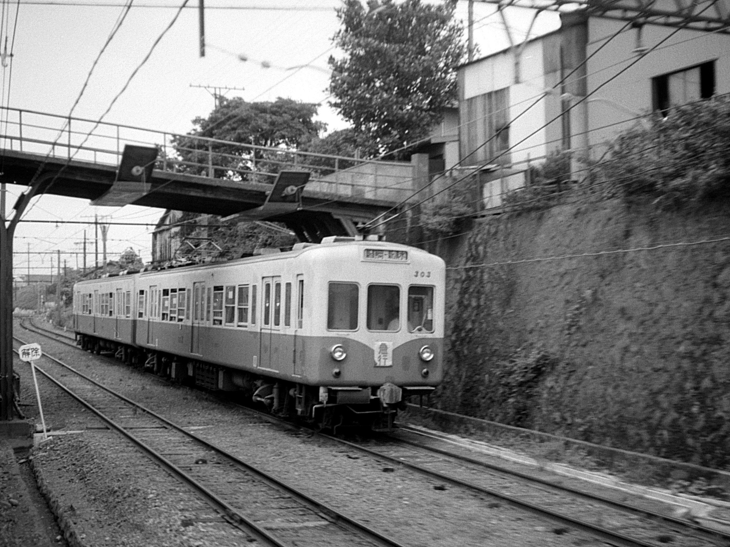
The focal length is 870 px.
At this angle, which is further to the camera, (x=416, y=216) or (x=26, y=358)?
(x=416, y=216)

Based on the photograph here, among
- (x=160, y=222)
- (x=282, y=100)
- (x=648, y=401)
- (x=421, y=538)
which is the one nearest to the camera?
(x=421, y=538)

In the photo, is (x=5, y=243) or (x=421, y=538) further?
(x=5, y=243)

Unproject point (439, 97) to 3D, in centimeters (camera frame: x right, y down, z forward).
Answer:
(293, -695, 3443)

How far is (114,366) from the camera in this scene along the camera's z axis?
1108 inches

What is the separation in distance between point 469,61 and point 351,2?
11.9 meters

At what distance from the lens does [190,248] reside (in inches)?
1610

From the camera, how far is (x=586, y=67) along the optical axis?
19342 mm

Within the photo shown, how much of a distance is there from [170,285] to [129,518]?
13535 millimetres

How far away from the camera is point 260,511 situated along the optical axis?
8527 mm

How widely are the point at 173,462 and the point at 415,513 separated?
400cm

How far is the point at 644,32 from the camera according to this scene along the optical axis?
17.5 metres

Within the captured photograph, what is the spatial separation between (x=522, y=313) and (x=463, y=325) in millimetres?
1977

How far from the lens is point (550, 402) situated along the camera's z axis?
1283 cm

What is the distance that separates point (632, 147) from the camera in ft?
42.7

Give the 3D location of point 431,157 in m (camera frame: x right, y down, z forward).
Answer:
(2.34, -4.06, 30.51)

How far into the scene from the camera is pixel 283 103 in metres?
45.7

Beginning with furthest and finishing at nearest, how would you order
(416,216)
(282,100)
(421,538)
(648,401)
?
(282,100) → (416,216) → (648,401) → (421,538)

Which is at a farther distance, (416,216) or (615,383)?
(416,216)

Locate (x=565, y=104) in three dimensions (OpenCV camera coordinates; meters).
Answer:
(4.48, -3.78, 19.42)

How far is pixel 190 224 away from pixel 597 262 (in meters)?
30.8

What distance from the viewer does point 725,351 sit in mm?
10000

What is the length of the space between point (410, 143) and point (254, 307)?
2043 centimetres
